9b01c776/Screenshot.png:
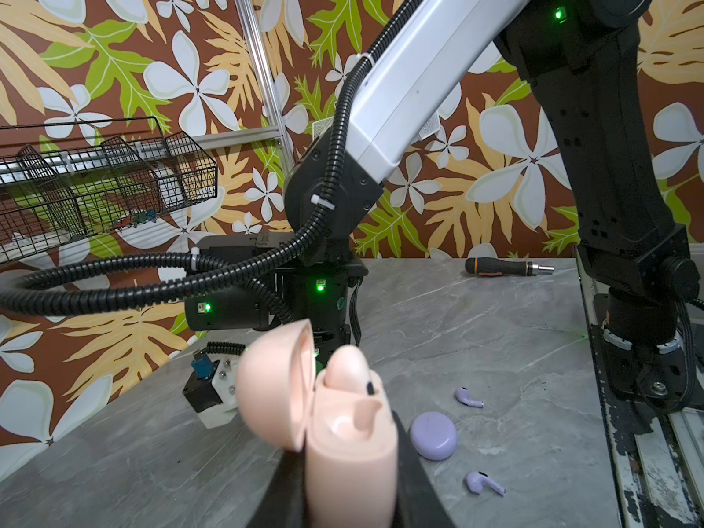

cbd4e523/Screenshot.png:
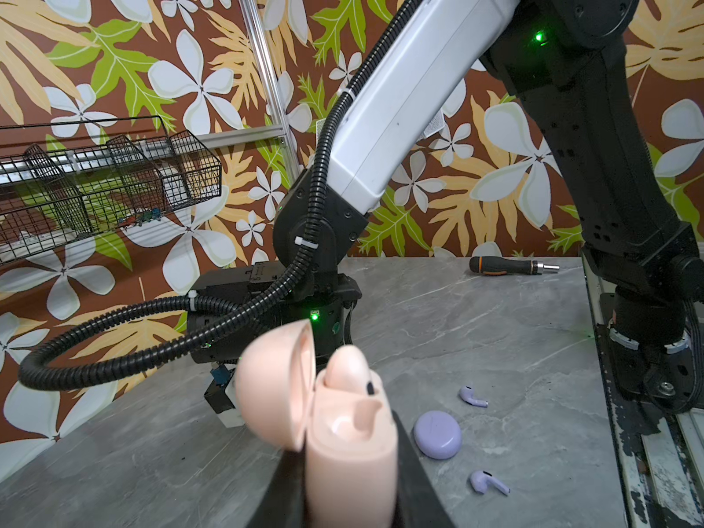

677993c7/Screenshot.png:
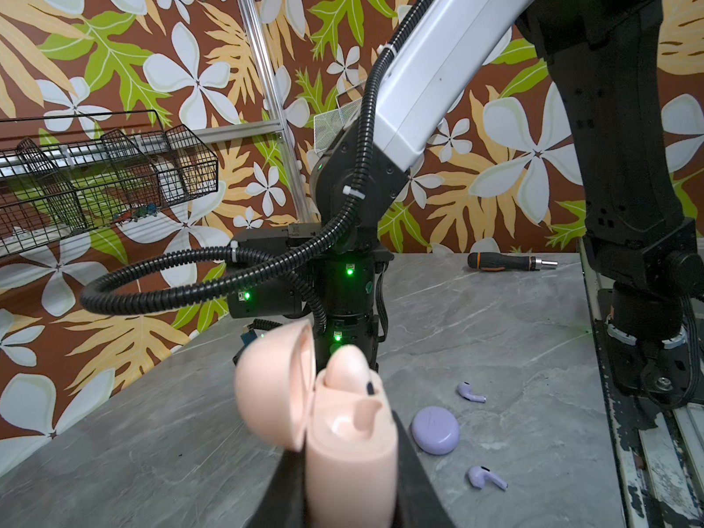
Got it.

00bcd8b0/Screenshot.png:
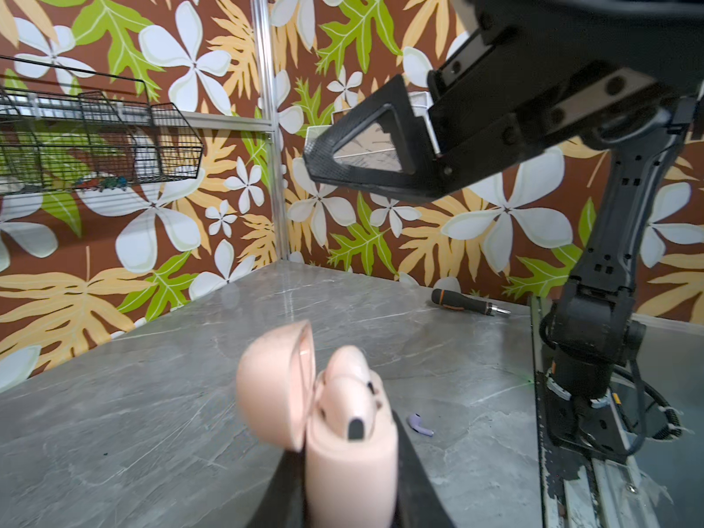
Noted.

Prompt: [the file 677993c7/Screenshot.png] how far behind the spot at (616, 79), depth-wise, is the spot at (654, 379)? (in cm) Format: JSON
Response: {"result_cm": 8.4}

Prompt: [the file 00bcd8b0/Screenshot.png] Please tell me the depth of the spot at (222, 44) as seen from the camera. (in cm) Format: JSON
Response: {"result_cm": 72.6}

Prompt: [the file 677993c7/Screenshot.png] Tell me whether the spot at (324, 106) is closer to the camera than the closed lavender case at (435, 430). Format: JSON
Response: {"result": false}

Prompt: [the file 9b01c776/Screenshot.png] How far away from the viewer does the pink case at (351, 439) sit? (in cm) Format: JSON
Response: {"result_cm": 6.5}

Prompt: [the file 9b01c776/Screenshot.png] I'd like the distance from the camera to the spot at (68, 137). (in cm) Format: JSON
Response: {"result_cm": 50.4}

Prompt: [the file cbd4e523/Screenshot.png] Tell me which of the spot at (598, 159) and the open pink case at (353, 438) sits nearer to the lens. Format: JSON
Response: {"result": "open pink case at (353, 438)"}

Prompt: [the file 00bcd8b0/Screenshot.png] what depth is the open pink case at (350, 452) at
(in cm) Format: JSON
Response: {"result_cm": 5.8}

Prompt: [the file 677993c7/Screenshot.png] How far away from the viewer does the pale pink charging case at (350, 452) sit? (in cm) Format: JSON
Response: {"result_cm": 5.9}

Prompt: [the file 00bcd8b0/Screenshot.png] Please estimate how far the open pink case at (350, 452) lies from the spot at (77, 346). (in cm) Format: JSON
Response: {"result_cm": 72.0}

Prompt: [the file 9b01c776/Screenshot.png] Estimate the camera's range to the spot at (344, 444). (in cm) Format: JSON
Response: {"result_cm": 6.3}

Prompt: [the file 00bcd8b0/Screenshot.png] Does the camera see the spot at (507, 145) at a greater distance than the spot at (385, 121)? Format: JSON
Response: {"result": false}

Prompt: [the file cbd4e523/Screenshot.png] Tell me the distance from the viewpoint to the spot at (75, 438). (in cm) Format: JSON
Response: {"result_cm": 46.9}

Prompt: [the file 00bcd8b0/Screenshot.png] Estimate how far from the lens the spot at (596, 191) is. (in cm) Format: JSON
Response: {"result_cm": 57.9}

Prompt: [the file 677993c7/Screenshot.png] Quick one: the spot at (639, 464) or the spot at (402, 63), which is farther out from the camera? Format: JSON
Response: {"result": "spot at (639, 464)"}

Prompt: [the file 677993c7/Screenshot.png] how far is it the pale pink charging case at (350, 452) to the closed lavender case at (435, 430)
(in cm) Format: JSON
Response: {"result_cm": 30.0}

